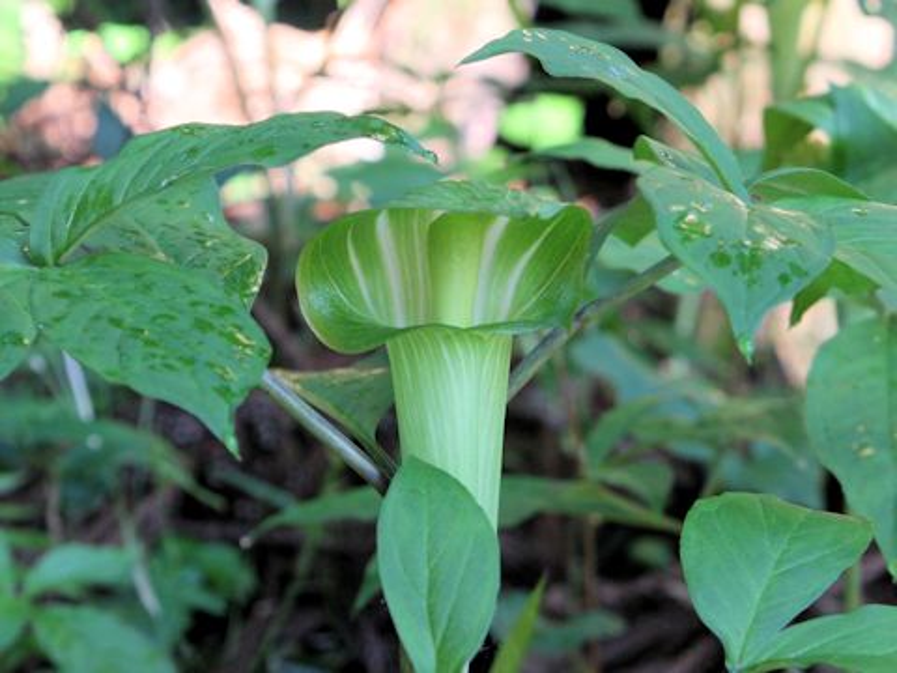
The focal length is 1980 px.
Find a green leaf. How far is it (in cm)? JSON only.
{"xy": [176, 172], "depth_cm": 49.5}
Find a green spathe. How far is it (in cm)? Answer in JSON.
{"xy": [443, 315], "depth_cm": 53.1}
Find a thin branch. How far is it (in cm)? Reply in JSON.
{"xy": [585, 320], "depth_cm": 52.9}
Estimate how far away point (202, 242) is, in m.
0.526
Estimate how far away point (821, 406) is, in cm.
65.6
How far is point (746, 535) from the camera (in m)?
0.524
